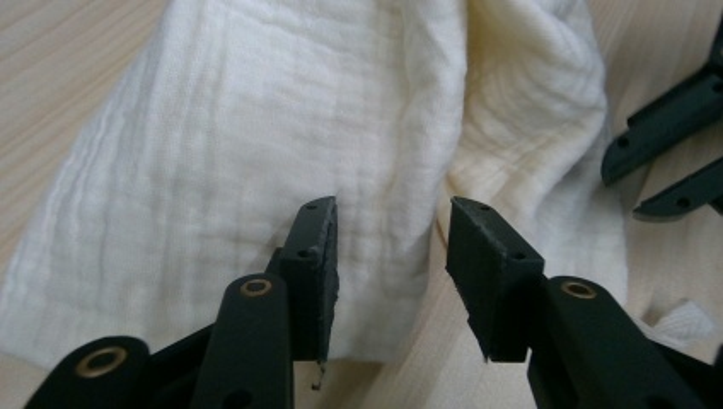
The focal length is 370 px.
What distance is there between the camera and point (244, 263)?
12.5 centimetres

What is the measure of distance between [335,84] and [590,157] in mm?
110

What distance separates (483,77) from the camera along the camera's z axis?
0.476 ft

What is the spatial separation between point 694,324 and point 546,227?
0.208 feet

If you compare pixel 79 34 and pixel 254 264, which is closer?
pixel 254 264

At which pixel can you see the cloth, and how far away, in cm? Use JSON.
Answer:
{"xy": [258, 128], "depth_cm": 14.3}

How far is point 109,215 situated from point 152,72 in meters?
0.063

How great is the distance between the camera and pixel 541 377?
6.7cm

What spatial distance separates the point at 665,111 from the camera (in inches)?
4.81

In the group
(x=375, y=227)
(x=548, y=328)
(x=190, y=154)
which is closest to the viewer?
(x=548, y=328)

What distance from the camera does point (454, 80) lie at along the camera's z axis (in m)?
0.137

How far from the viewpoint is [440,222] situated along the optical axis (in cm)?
12.5

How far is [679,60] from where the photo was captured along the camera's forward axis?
182 mm

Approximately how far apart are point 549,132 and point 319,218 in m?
0.100

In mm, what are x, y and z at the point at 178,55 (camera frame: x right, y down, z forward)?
(-74, -61, 150)

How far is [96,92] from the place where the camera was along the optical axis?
0.147 m

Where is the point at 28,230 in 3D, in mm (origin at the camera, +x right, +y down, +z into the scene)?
(-111, 9, 123)

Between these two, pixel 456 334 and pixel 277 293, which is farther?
pixel 456 334
